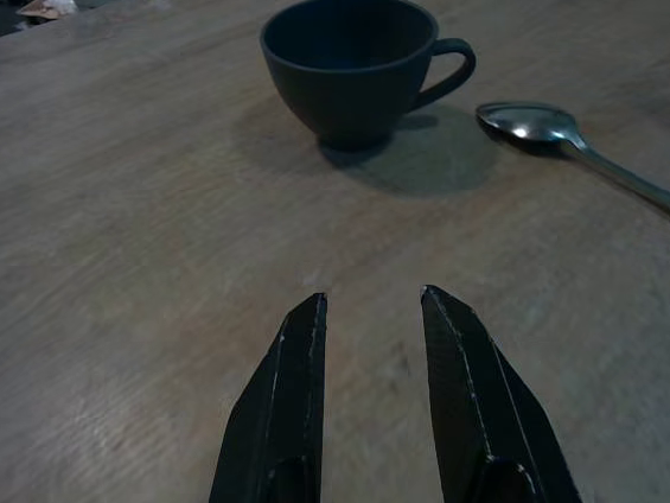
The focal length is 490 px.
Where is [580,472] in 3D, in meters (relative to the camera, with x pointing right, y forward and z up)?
(0.082, 0.162, -0.074)

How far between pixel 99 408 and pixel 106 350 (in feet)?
0.090

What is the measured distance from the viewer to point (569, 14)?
41.2cm

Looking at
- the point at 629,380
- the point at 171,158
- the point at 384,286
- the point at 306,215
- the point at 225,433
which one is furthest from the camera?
the point at 171,158

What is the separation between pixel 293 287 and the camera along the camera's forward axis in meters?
0.224

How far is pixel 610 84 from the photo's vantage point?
329 millimetres

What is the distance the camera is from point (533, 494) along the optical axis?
0.061m

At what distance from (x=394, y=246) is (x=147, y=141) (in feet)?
0.596

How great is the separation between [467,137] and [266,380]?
0.256 meters

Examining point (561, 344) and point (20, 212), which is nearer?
point (561, 344)

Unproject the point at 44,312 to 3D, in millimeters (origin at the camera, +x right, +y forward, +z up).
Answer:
(-134, 222, -28)

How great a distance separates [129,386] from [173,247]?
7.7 centimetres

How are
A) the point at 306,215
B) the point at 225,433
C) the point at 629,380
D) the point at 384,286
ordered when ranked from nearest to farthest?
the point at 225,433 < the point at 629,380 < the point at 384,286 < the point at 306,215

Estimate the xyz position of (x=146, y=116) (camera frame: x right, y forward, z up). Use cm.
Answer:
(-13.1, 33.2, 9.4)

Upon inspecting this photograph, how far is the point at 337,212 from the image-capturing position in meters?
0.258

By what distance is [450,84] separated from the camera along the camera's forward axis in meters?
0.282

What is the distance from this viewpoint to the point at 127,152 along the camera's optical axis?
30.5 cm

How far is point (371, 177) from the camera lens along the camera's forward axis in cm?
27.7

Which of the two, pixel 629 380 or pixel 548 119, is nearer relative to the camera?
pixel 629 380

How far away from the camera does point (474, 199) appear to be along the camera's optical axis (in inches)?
10.18

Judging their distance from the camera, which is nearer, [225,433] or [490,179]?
[225,433]

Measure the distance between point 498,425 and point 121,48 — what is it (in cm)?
44.2

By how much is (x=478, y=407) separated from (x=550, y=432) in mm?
10
